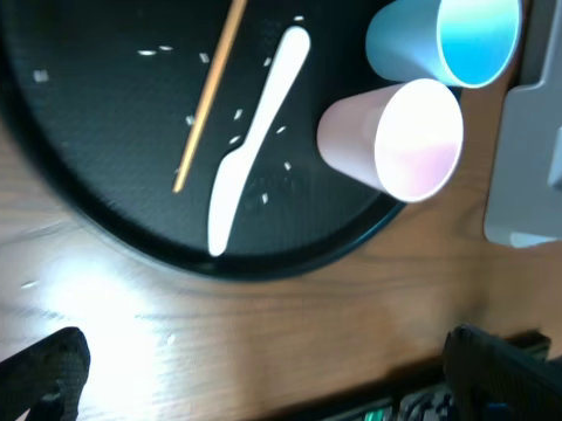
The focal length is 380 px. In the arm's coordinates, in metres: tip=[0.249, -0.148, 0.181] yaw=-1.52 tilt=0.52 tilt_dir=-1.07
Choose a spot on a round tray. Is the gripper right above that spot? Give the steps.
Round tray: at (96, 101)
Going straight down, the gripper lands at: (138, 202)
Gap right in the image: about -0.021 m
Gap up in the image: about 0.065 m
Image right, in the arm's axes = (cos(yaw), sin(yaw)) = (cos(-1.52), sin(-1.52)) = (0.051, -0.999)
Image up, in the arm's axes = (-sin(yaw), cos(yaw)) = (0.999, 0.051)
Move = gap right * image right + gap up * image up = -0.021 * (0.051, -0.999) + 0.065 * (0.999, 0.051) = (0.064, 0.024) m
New position = tip + move = (0.249, -0.148) + (0.064, 0.024) = (0.313, -0.124) m
Distance to move = sqrt(0.064^2 + 0.024^2) = 0.068 m
Lined up (within 0.02 m)? 0.068 >= 0.02, so no
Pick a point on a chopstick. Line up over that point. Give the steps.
Chopstick: at (221, 68)
Going straight down, the gripper lands at: (138, 202)
Gap right in the image: about 0.061 m
Gap up in the image: about 0.088 m
Image right, in the arm's axes = (cos(yaw), sin(yaw)) = (cos(-1.52), sin(-1.52)) = (0.051, -0.999)
Image up, in the arm's axes = (-sin(yaw), cos(yaw)) = (0.999, 0.051)
Move = gap right * image right + gap up * image up = 0.061 * (0.051, -0.999) + 0.088 * (0.999, 0.051) = (0.091, -0.056) m
New position = tip + move = (0.249, -0.148) + (0.091, -0.056) = (0.340, -0.204) m
Distance to move = sqrt(0.091^2 + (-0.056)^2) = 0.107 m
Already lined up (within 0.02 m)? 0.107 >= 0.02, so no
